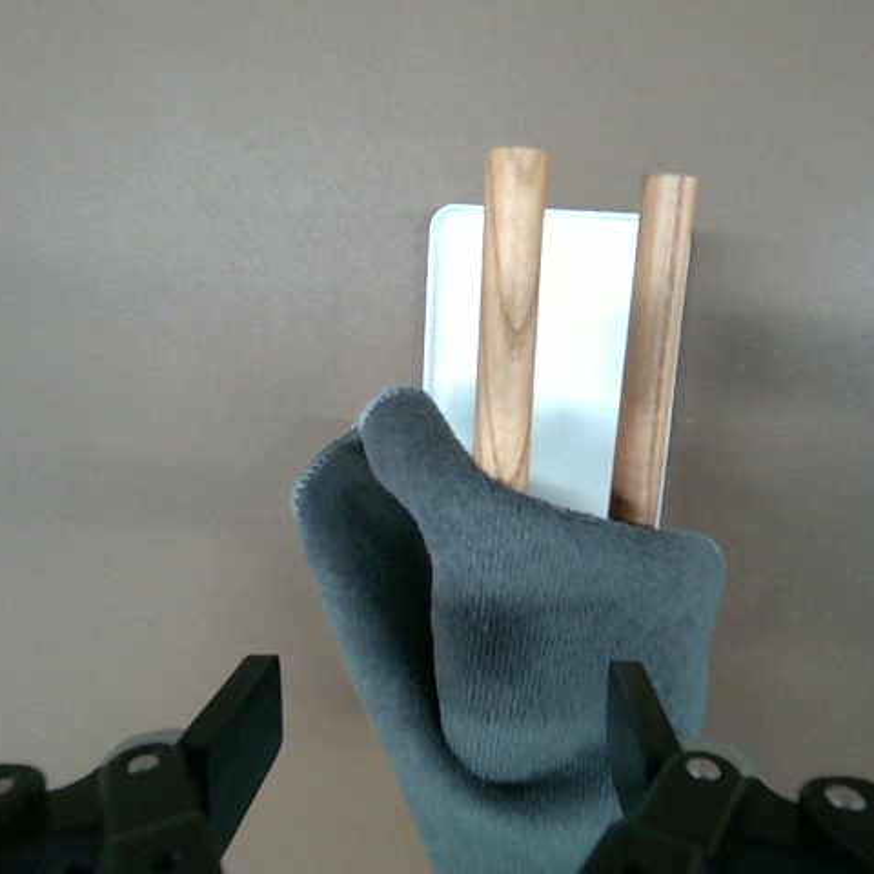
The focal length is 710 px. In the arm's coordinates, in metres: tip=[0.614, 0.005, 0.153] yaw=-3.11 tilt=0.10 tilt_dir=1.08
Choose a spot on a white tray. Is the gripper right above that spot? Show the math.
White tray: pixel (585, 326)
Where the gripper would land: (452, 672)
Gap right in the image ≈ 0.046 m
Gap up in the image ≈ 0.087 m
Image right, in the arm's axes = (cos(yaw), sin(yaw)) = (cos(-3.11), sin(-3.11)) = (-1.000, -0.032)
Image up, in the arm's axes = (-sin(yaw), cos(yaw)) = (0.032, -1.000)
Move = gap right × image right + gap up × image up = 0.046 × (-1.000, -0.032) + 0.087 × (0.032, -1.000) = (-0.043, -0.088) m
Target = tip + move = (0.614, 0.005) + (-0.043, -0.088) = (0.571, -0.083) m
Length of the move = √((-0.043)² + (-0.088)²) = 0.098 m
Lined up (within 0.02 m)? 0.098 ≥ 0.02, so no
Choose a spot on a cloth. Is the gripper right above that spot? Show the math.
Cloth: pixel (519, 619)
Where the gripper would land: (452, 672)
Gap right in the image ≈ 0.018 m
Gap up in the image ≈ 0.015 m
Image right, in the arm's axes = (cos(yaw), sin(yaw)) = (cos(-3.11), sin(-3.11)) = (-1.000, -0.032)
Image up, in the arm's axes = (-sin(yaw), cos(yaw)) = (0.032, -1.000)
Move = gap right × image right + gap up × image up = 0.018 × (-1.000, -0.032) + 0.015 × (0.032, -1.000) = (-0.018, -0.016) m
Target = tip + move = (0.614, 0.005) + (-0.018, -0.016) = (0.596, -0.011) m
Length of the move = √((-0.018)² + (-0.016)²) = 0.024 m
Lined up (within 0.02 m)? 0.024 ≥ 0.02, so no
